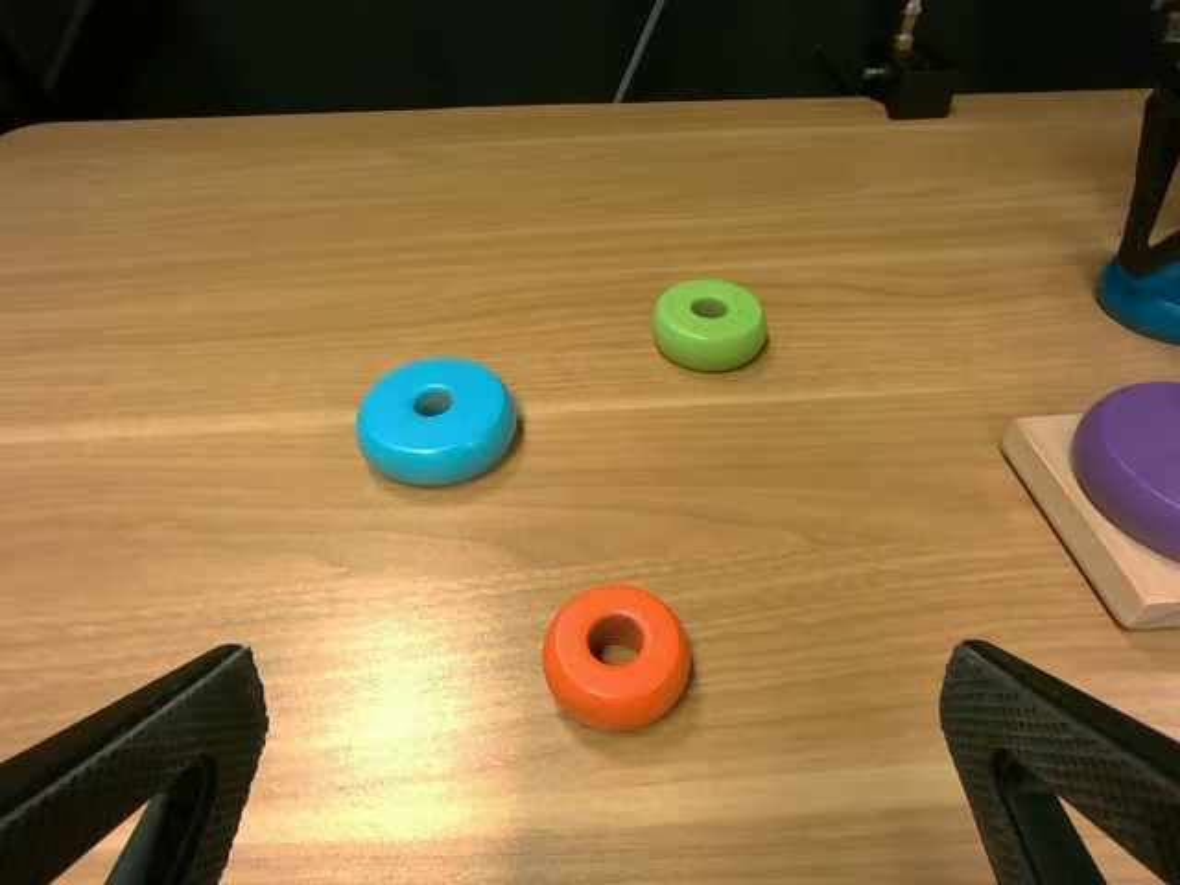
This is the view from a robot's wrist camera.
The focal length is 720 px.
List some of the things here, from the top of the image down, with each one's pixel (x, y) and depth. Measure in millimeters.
- green ring: [697, 325]; 320 mm
- blue ring: [445, 421]; 278 mm
- purple ring: [1125, 454]; 238 mm
- wooden square base: [1140, 587]; 222 mm
- orange ring: [633, 696]; 198 mm

